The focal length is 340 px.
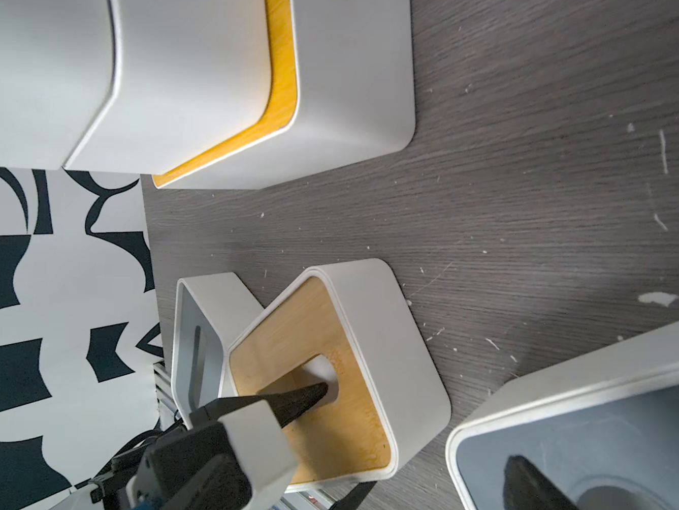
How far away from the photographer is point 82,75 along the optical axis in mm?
129

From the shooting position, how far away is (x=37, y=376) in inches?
23.79

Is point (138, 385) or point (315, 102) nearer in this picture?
point (315, 102)

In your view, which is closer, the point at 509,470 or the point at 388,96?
the point at 509,470

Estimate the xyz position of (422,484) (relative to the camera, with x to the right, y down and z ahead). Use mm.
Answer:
(63, 162, 243)

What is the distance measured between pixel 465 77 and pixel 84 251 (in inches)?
27.35

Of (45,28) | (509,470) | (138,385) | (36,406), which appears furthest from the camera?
(138,385)

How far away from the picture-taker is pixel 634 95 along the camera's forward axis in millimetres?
137

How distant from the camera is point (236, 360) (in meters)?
0.301

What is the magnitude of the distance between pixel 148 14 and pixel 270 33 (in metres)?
0.051

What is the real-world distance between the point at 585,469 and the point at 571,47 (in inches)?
6.62

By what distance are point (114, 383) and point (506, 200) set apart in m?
0.751

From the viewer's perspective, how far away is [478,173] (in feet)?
0.633

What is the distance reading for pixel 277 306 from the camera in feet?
0.791

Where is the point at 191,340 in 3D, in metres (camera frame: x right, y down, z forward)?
(-0.162, 0.090, 0.390)

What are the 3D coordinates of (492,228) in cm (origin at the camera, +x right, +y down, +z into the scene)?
(8.8, -1.4, 18.9)

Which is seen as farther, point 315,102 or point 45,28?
point 315,102

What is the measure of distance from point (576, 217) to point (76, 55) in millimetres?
208

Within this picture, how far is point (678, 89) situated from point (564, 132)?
1.63 inches

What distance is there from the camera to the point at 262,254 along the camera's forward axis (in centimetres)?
39.3

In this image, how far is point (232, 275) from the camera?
0.415 meters

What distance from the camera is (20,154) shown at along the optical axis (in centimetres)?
19.4

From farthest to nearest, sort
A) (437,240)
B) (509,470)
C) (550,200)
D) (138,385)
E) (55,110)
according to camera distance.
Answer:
(138,385) > (437,240) > (550,200) > (55,110) > (509,470)
